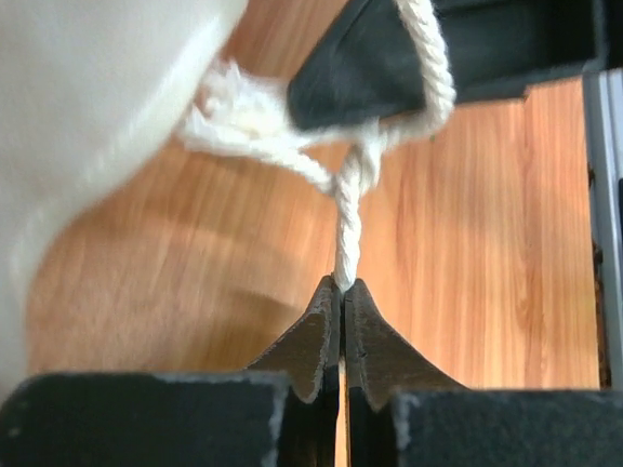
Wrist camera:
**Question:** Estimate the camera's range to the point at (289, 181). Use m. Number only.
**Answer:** 0.181

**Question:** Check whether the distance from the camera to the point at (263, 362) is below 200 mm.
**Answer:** Yes

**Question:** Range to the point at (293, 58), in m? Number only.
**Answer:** 0.198

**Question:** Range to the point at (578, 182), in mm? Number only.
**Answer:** 308

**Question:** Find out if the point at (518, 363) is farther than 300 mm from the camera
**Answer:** No

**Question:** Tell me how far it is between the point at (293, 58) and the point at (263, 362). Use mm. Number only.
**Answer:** 150

